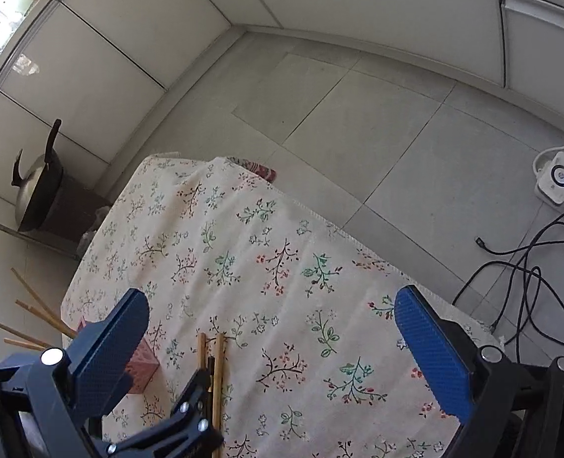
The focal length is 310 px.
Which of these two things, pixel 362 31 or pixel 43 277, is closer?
pixel 362 31

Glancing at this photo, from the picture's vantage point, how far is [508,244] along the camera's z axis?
1.362ft

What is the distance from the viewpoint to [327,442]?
0.224m

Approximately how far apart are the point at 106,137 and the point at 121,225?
2.612 ft

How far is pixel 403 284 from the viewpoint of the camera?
263 millimetres

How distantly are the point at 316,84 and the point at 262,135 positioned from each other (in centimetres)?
21.8

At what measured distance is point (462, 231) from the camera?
0.470 m

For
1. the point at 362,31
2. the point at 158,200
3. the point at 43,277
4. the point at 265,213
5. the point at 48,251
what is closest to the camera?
the point at 265,213

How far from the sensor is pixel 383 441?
201 mm

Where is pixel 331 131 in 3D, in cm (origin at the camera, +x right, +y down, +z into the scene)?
(12.0, -23.4, 70.5)

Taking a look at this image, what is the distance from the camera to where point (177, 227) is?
1.449 ft

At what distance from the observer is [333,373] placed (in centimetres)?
25.1

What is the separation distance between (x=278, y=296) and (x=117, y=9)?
1.167m

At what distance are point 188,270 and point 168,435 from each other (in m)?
0.259

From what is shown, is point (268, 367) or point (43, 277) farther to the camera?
point (43, 277)

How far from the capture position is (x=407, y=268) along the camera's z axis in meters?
0.504

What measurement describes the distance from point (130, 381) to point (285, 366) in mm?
178

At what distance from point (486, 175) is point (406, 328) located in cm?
51.8

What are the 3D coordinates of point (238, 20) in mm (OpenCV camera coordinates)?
(-168, -832, 1013)

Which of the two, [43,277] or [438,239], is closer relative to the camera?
[438,239]

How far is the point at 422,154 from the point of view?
1.836 ft

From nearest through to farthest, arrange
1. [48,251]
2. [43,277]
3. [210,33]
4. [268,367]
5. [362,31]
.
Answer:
[268,367] → [362,31] → [43,277] → [48,251] → [210,33]

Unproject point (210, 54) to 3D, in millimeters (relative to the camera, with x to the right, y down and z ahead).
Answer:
(-306, -749, 1140)
